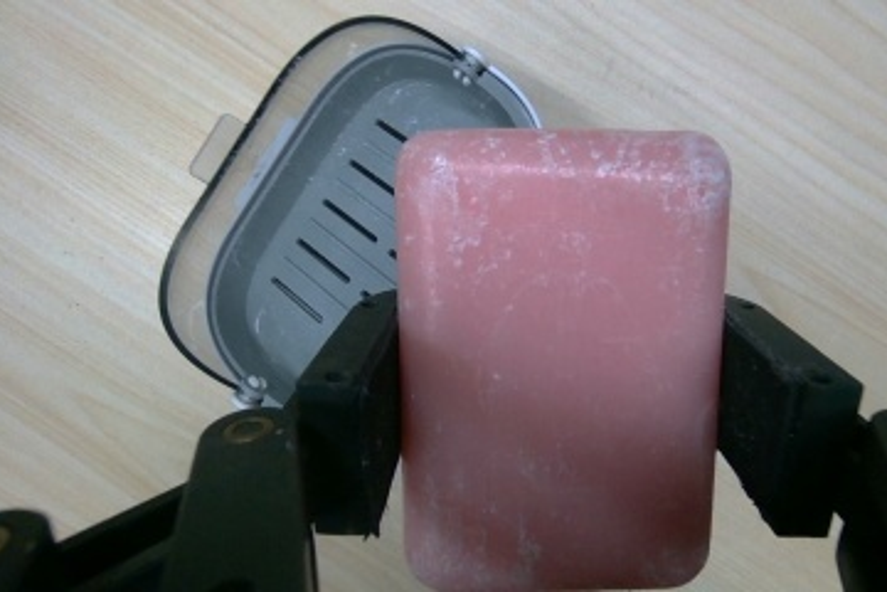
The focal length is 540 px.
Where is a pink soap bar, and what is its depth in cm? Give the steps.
Pixel: (562, 225)
Endpoints: (402, 360), (718, 360)
Size in the image = 718 − 402 = 316 px
Actual size ≈ 4.5 cm
Distance from the camera = focal length × actual size ÷ size in the image = 540 × 4.5 ÷ 316 = 7.7 cm
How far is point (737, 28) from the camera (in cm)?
20.4
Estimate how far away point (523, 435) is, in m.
0.08
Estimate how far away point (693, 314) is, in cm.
7.4
